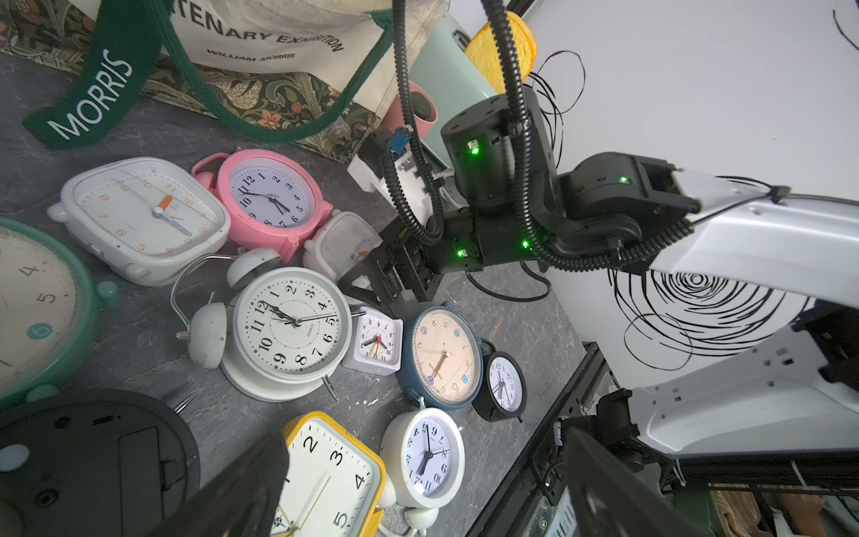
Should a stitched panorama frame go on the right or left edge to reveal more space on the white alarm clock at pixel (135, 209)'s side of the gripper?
left

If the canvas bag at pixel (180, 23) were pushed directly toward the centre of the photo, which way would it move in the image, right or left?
right

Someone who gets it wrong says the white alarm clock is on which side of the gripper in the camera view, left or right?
right

